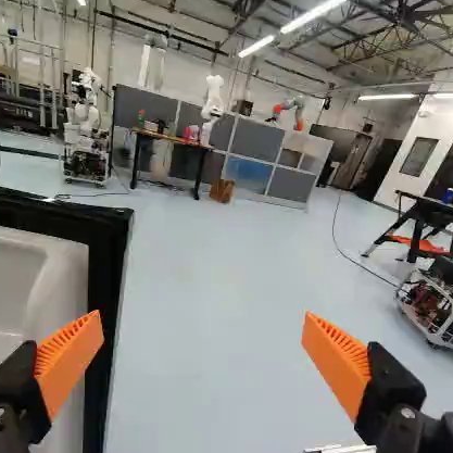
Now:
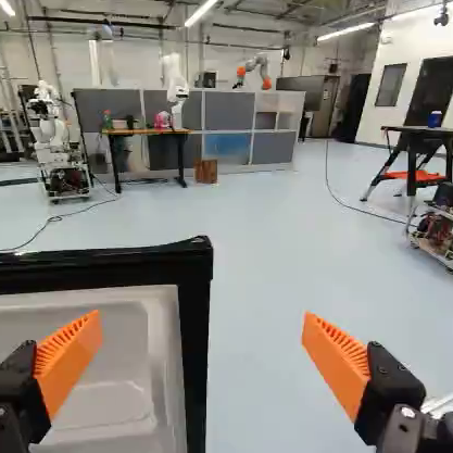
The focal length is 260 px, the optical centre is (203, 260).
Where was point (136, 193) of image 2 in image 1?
[148, 193]
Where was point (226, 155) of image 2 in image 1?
[244, 181]
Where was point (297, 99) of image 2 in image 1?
[323, 146]
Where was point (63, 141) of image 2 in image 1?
[93, 128]
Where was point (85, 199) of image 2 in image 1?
[98, 186]
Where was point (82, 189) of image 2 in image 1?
[98, 176]
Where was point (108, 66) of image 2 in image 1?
[155, 72]
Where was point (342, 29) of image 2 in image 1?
[384, 94]
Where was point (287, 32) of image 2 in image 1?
[332, 84]
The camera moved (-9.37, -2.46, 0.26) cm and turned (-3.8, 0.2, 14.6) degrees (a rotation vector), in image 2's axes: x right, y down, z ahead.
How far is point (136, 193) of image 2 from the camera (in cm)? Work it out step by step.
In image 1: (148, 193)
Lens distortion: small
Corrected for the turn = (148, 193) rotated by (3.8, -0.2, -14.6) degrees = (128, 191)
Disparity in x = 128 − 136 = -8 px, too small to triangulate
Estimated depth ≈ 341.3 cm
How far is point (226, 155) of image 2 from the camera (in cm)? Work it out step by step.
In image 1: (244, 181)
Lens distortion: small
Corrected for the turn = (244, 181) rotated by (3.8, -0.2, -14.6) degrees = (220, 154)
Disparity in x = 220 − 226 = -6 px, too small to triangulate
Estimated depth ≈ 420.4 cm
